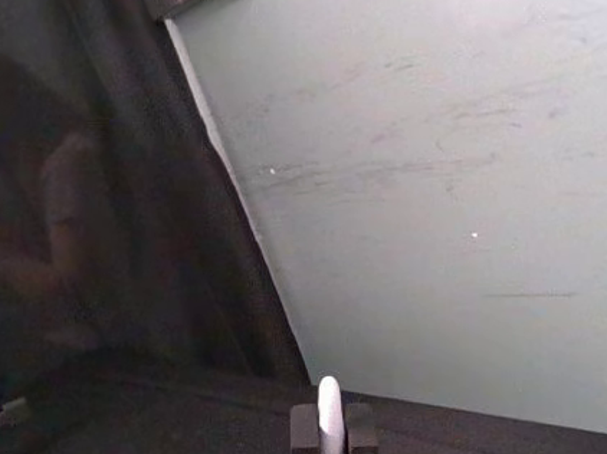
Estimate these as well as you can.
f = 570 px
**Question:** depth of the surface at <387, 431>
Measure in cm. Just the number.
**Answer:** 48.7

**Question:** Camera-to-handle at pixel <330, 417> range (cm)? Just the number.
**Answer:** 14.9

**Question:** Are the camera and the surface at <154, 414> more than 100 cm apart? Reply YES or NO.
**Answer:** NO

